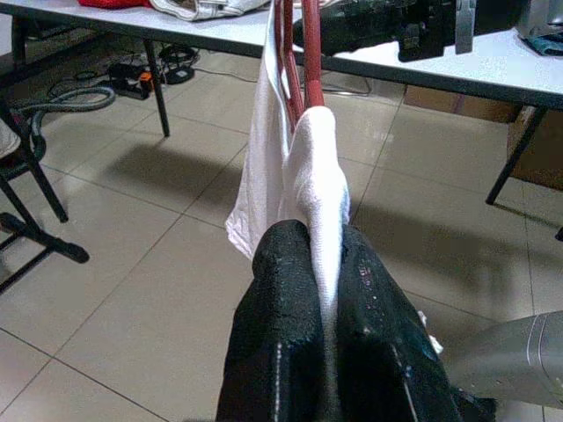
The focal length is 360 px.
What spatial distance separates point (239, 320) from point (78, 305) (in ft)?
3.563

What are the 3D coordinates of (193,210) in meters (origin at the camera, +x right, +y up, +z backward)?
(-0.311, 0.003, -1.221)

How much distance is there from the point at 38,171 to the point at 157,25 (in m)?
0.735

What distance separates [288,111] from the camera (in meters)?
0.147

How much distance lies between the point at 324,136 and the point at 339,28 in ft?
0.514

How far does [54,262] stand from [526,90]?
47.61 inches

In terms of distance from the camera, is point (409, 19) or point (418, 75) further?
point (418, 75)

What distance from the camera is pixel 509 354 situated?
414 millimetres

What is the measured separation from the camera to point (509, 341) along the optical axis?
420 mm

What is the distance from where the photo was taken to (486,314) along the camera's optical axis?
38.32 inches

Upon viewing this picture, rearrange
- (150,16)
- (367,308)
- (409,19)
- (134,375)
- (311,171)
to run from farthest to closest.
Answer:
(134,375) > (150,16) > (409,19) > (311,171) > (367,308)

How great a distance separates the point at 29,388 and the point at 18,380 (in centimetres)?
3.9

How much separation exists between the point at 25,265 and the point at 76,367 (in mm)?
384

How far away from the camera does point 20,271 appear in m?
1.027

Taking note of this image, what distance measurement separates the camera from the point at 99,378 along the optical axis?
33.28 inches

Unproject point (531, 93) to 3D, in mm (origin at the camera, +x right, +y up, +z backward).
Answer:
(282, 135, -402)

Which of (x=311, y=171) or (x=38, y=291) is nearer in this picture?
(x=311, y=171)

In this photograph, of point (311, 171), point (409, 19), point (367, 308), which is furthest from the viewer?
point (409, 19)

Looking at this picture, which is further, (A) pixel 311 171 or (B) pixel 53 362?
(B) pixel 53 362

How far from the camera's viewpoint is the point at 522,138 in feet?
3.650

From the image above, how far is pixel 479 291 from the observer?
102.7 centimetres

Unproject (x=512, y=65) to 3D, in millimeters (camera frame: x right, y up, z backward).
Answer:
(285, 183, -440)

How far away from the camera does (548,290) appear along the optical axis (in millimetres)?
1034
